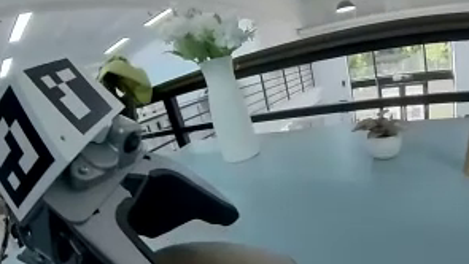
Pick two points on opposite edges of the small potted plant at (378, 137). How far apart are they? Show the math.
Real span ≈ 7.2 cm
Endpoints: (366, 146), (401, 123)
Apparent span = √((401 − 366)² + (146 − 123)²) = 42 px
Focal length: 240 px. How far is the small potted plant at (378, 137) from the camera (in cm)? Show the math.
Distance from the camera = focal length × real span / apparent span = 240 × 7.2 / 42 = 41.1 cm
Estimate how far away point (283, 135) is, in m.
0.688
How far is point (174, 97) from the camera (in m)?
1.084
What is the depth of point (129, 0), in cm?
250.2
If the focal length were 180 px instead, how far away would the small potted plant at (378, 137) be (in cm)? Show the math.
Distance from the camera = focal length × real span / apparent span = 180 × 7.2 / 42 = 30.9 cm
